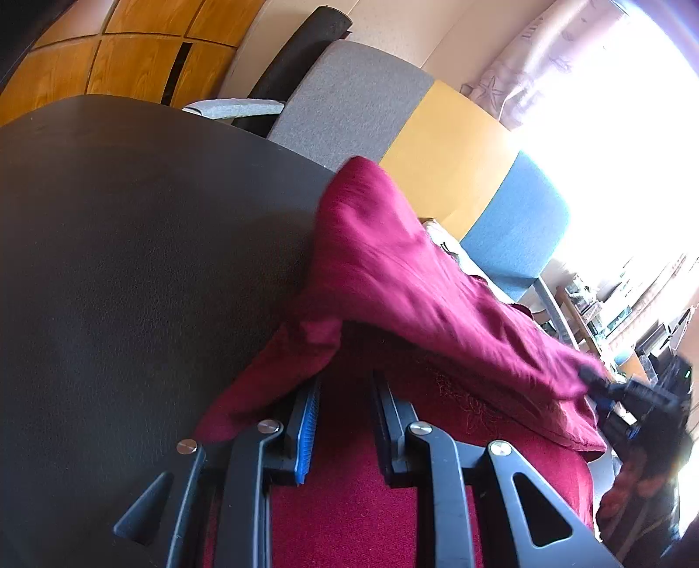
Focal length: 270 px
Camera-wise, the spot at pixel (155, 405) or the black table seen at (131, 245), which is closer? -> The spot at pixel (155, 405)
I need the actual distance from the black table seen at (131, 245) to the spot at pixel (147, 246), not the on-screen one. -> 1.1 centimeters
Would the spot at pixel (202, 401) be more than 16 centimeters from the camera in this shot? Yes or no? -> No
